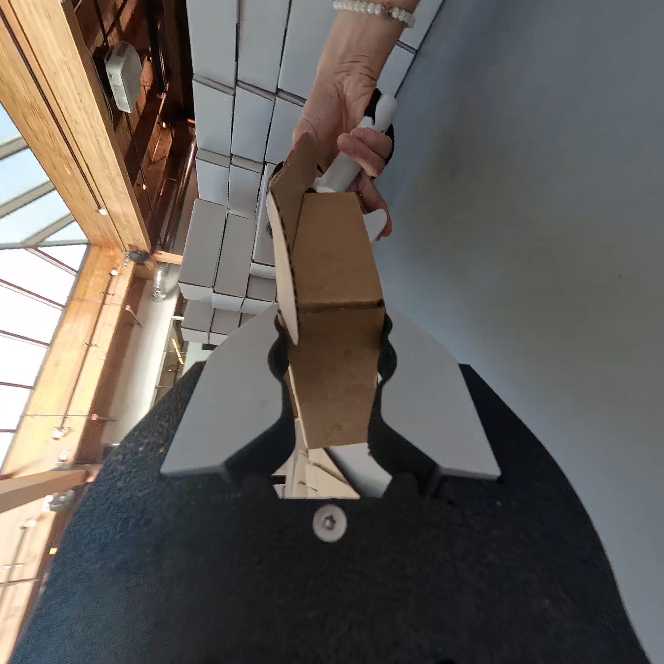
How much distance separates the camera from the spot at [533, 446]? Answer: About 2.6 inches.
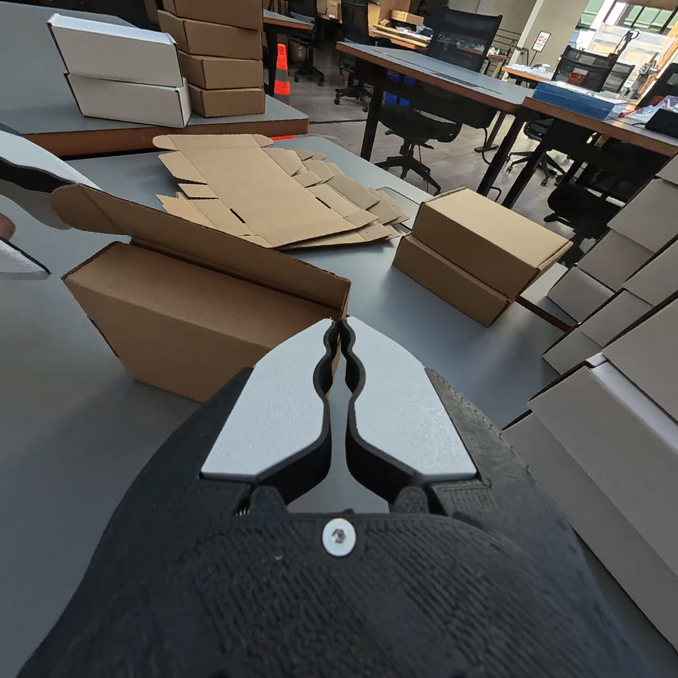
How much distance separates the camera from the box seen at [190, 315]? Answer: About 5.9 inches.
